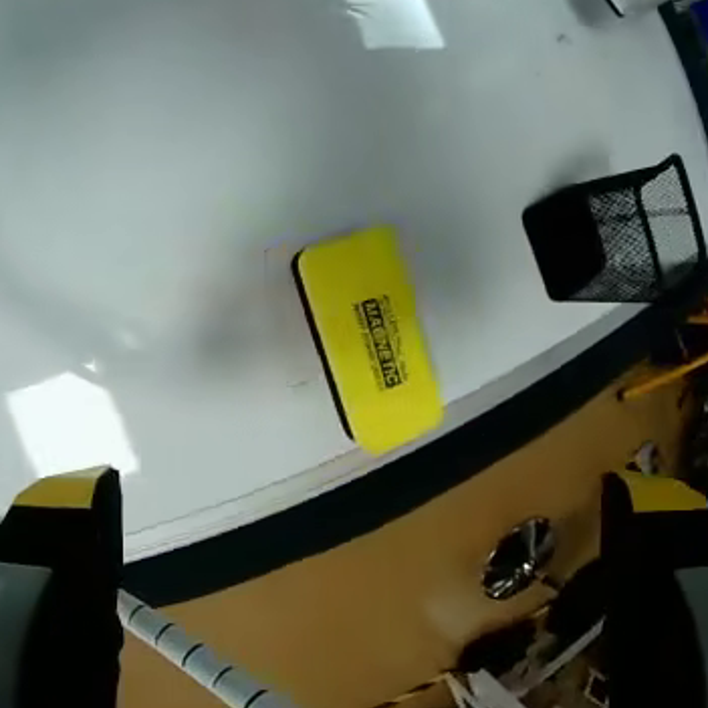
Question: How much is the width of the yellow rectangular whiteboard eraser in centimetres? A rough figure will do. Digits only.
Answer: 5

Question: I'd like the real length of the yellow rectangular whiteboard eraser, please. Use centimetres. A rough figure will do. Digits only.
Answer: 11

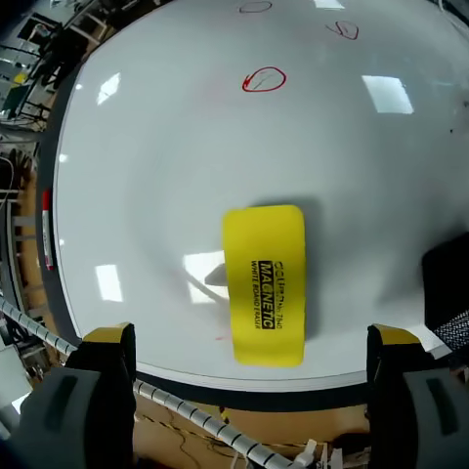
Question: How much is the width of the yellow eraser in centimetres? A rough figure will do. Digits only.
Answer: 5

